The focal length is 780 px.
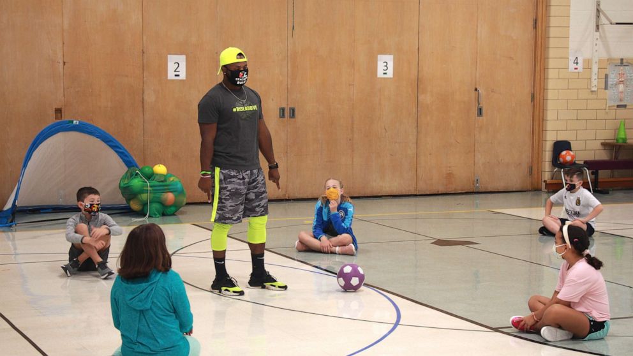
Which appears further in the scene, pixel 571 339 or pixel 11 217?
pixel 11 217

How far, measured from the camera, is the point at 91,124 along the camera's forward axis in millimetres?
10578

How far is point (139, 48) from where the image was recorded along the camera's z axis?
1152 cm

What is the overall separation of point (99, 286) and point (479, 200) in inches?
301

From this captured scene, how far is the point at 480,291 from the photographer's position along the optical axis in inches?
257

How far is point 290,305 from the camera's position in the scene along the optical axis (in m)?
5.94

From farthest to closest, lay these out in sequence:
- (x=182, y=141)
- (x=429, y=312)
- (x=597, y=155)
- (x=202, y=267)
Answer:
1. (x=597, y=155)
2. (x=182, y=141)
3. (x=202, y=267)
4. (x=429, y=312)

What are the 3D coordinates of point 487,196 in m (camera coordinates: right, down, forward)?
(2.93, 0.31, 13.38)

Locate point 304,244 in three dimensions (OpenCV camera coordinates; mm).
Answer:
(-122, 685, 8125)

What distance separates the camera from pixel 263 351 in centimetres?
485

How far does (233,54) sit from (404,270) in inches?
103

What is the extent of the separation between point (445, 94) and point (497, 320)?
318 inches

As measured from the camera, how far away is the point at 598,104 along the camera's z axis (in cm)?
1407

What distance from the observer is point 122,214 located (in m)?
10.8

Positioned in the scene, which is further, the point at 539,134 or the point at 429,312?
the point at 539,134

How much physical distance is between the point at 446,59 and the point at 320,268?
689 centimetres

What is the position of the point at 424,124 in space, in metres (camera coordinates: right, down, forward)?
(1.82, -0.91, 13.21)

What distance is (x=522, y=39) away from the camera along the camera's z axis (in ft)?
44.9

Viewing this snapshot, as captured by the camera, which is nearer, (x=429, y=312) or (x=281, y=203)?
(x=429, y=312)

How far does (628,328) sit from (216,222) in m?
3.17

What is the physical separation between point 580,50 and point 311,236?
792 cm

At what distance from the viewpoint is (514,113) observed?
1374 cm

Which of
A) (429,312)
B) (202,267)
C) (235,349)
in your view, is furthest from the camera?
(202,267)
